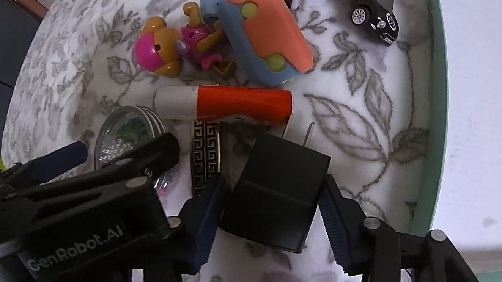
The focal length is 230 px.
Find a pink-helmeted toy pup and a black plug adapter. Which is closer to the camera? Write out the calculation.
Pink-helmeted toy pup: at (166, 47), depth ≈ 15.2 cm
Black plug adapter: at (276, 199), depth ≈ 10.3 cm
Comparison: 10.3 < 15.2
Closer to the camera: black plug adapter
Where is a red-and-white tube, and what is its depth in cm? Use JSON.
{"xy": [242, 104], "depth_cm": 12.1}
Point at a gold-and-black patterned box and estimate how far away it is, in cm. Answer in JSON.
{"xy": [206, 153], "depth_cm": 13.4}
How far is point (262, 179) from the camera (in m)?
0.107
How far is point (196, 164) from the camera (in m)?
0.134
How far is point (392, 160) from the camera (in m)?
0.120
